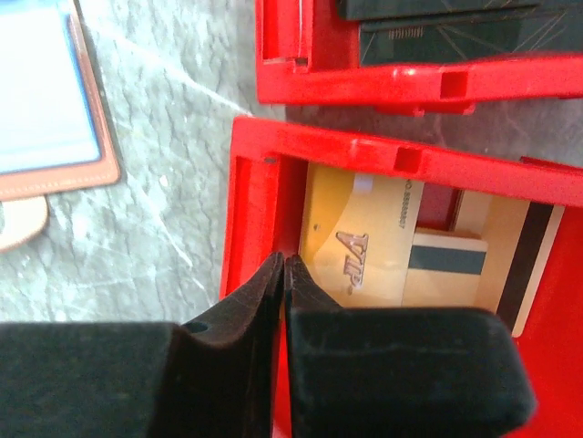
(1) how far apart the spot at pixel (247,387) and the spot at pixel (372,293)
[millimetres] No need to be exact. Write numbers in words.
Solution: One hundred eighteen millimetres
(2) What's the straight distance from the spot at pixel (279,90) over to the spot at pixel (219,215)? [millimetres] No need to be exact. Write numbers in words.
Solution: Seventy-eight millimetres
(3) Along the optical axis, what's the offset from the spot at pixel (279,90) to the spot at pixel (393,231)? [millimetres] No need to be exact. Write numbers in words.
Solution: Thirty-eight millimetres
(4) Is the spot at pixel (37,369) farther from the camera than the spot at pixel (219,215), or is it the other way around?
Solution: The spot at pixel (219,215)
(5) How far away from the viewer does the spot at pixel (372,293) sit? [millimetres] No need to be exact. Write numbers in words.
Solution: One hundred seventy-seven millimetres
